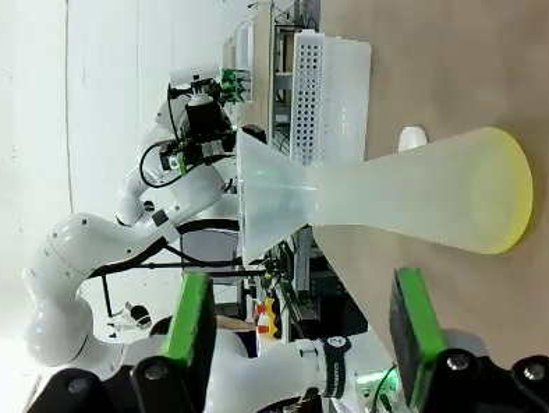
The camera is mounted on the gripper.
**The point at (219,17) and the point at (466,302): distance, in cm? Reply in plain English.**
The distance separating the point at (219,17) and the point at (466,302) is roughly 423.2 cm.

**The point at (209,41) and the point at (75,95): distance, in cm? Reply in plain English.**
The distance separating the point at (209,41) and the point at (75,95) is roughly 128.0 cm.

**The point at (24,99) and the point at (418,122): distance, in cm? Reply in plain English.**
The distance separating the point at (24,99) and the point at (418,122) is roughly 423.1 cm.

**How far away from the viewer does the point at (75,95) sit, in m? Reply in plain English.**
The camera is separated from the point at (75,95) by 4.090 m.

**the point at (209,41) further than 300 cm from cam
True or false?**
True

